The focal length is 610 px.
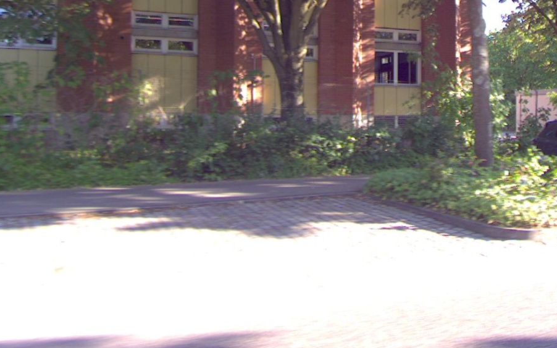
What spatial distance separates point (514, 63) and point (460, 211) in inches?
2389

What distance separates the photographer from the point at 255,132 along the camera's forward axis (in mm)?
13270

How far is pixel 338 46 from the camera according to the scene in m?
24.2

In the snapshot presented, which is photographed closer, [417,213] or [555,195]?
[555,195]

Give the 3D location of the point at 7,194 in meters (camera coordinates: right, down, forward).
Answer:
(-4.11, 0.27, 10.06)

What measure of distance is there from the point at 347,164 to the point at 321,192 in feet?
11.8

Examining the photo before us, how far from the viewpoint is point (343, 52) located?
79.2 ft

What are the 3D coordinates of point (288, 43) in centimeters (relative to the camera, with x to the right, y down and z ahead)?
(31, -368, 1776)

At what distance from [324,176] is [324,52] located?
12892 mm

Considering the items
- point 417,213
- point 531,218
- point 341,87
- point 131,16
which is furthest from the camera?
point 341,87

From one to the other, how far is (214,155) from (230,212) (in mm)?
4259

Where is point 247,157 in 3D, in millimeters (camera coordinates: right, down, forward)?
(-642, -365, 13282)

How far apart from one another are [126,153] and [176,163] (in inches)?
43.3

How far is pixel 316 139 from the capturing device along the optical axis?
13.8 meters

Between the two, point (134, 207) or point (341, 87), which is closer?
point (134, 207)

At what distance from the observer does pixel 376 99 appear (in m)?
25.4

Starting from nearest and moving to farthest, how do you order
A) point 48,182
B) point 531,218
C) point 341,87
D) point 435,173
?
point 531,218 → point 435,173 → point 48,182 → point 341,87

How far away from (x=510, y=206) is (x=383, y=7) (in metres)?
18.9

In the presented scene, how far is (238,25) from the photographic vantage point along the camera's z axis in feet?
75.2

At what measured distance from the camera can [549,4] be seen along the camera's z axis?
2179 centimetres

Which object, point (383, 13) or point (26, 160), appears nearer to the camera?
point (26, 160)

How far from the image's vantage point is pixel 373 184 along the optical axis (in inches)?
421

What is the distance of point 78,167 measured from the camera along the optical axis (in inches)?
482
